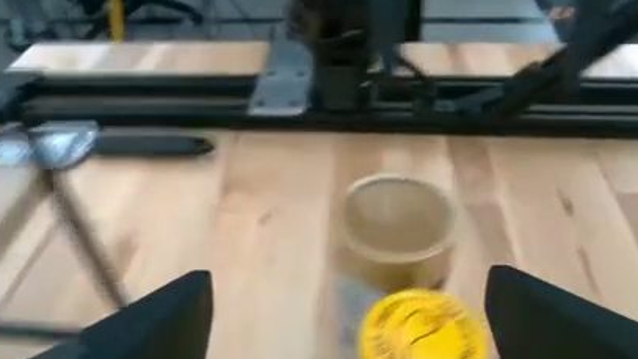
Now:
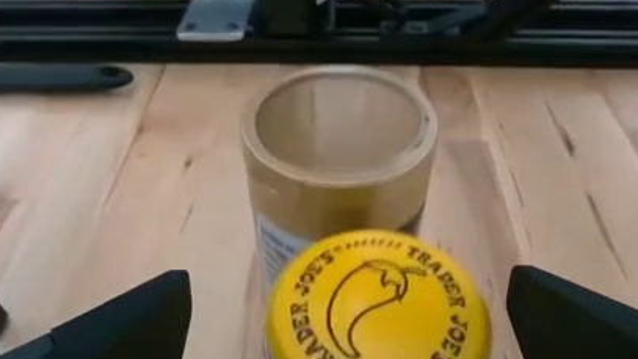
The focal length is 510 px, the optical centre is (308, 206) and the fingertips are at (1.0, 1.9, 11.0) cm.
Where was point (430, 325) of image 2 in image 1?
[453, 347]
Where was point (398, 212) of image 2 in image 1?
[433, 276]
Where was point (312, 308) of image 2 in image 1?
[385, 337]
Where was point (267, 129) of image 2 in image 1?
[350, 221]
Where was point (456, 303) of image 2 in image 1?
[469, 335]
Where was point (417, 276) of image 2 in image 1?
[446, 319]
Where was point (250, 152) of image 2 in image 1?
[341, 237]
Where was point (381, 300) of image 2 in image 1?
[425, 333]
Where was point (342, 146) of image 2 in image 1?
[397, 231]
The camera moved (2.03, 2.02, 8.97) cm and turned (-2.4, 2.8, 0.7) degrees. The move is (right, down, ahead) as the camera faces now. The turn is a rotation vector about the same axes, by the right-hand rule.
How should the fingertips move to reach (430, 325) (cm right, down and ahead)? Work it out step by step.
Match in image 1: (453, 347)
Lens distortion: small
Corrected for the turn = (453, 347) rotated by (2.4, -2.8, -0.7) degrees = (427, 321)
Parallax in y = 321 - 325 = -4 px, too small to triangulate
Depth by eye ~ 10.7 cm
Right of the camera = (x - centre x) * depth / focal length = (430 - 308) * 10.7 / 510 = 2.6 cm
Down from the camera = (y - centre y) * depth / focal length = (325 - 206) * 10.7 / 510 = 2.5 cm
Offset = (right, down, depth) - fingertips = (2.6, 2.5, 10.7) - (1.0, 1.9, 11.0) = (1.6, 0.6, -0.3) cm
Between the fingers? yes
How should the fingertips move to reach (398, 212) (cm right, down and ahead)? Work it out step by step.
Match in image 1: (433, 276)
Lens distortion: small
Corrected for the turn = (433, 276) rotated by (2.4, -2.8, -0.7) degrees = (407, 252)
Parallax in y = 252 - 212 = 40 px
Pixels from centre = 252 - 206 = 46 px
Depth = (focal length * move down - pixels from centre * move ahead) / parallax = (510 * 2.02 - 46 * 8.97) / 40 = (1030.2 - 412.62) / 40 = 617.58 / 40 = 15.4 cm
Right of the camera = (x - centre x) * depth / focal length = (398 - 308) * 15.4 / 510 = 2.7 cm
Down from the camera = (y - centre y) * depth / focal length = (212 - 206) * 15.4 / 510 = 0.2 cm
Offset = (right, down, depth) - fingertips = (2.7, 0.2, 15.4) - (1.0, 1.9, 11.0) = (1.7, -1.7, 4.4) cm
Between the fingers? no
